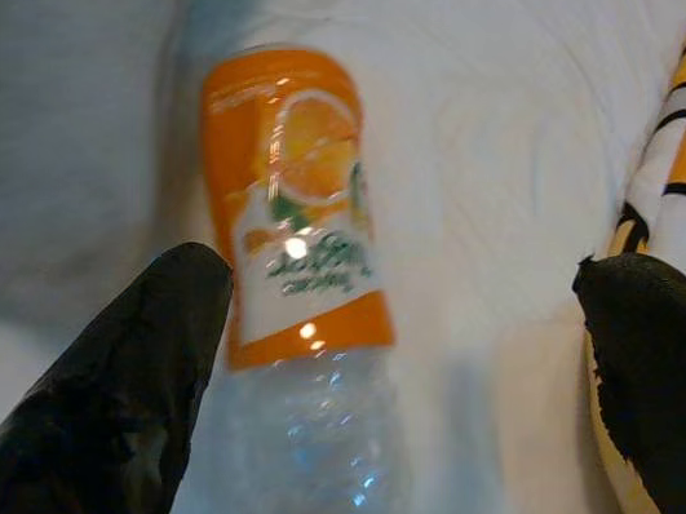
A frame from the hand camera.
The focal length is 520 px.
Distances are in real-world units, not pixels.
Between the point at (269, 362) and the point at (463, 437), the distance is 0.083 metres.
Between the point at (269, 362) and the point at (470, 284), the one that comes first in depth is the point at (269, 362).
Measured from the camera, the closer of the point at (463, 437) and the point at (308, 302) is the point at (308, 302).
The actual distance between the point at (470, 284) and the point at (343, 40) is close to 0.123 metres.
The segment joining the point at (364, 172) and the point at (128, 355) has a length of 0.158 metres.
Seen from the camera, the point at (128, 355) lies at a depth of 0.068 metres.
Relative to the camera, the point at (343, 40) sits at a depth of 0.234 metres.
